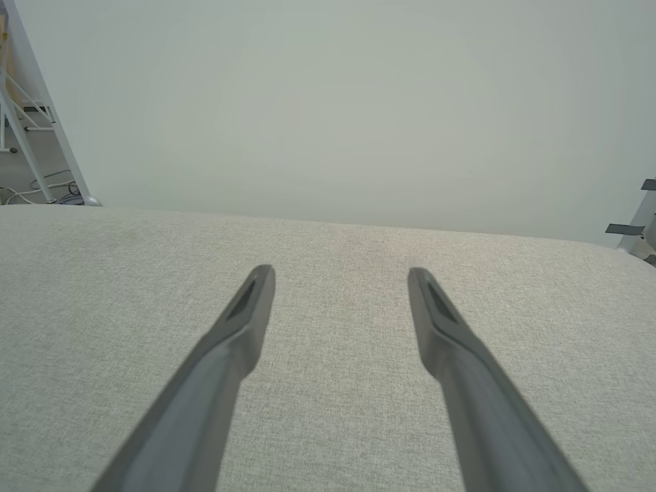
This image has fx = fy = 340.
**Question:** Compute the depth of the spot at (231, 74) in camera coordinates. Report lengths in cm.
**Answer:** Maybe 59.4 centimetres.

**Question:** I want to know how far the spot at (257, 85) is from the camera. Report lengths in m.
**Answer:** Estimated at 0.596 metres.

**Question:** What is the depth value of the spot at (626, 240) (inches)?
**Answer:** I'd say 24.9 inches.

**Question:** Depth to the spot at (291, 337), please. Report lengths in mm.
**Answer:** Approximately 289 millimetres.

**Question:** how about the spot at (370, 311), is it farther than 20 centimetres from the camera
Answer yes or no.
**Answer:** Yes

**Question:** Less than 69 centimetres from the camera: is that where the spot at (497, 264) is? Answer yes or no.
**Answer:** Yes

